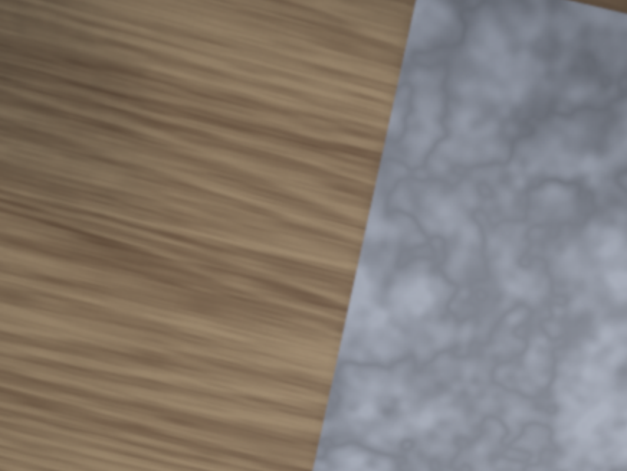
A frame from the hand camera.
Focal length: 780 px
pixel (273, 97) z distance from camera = 5 inches
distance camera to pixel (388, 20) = 5 inches
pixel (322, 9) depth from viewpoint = 5 inches
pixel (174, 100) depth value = 6 inches
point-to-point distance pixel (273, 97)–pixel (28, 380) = 3 inches
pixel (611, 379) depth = 6 inches
